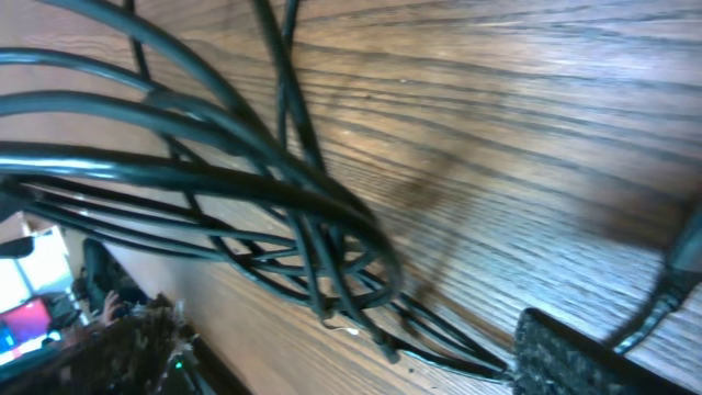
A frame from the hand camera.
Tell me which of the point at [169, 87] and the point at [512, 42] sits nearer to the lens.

The point at [512, 42]

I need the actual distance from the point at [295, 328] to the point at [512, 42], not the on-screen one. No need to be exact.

232 mm

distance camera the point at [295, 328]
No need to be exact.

263 mm

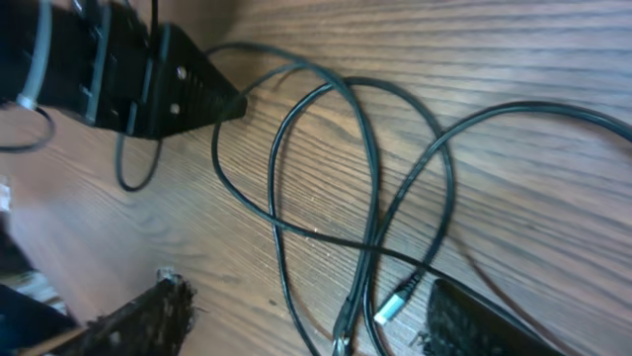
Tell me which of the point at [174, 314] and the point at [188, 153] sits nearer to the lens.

The point at [174, 314]

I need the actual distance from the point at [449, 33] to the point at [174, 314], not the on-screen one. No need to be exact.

182 mm

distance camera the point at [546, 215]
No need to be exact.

157 mm

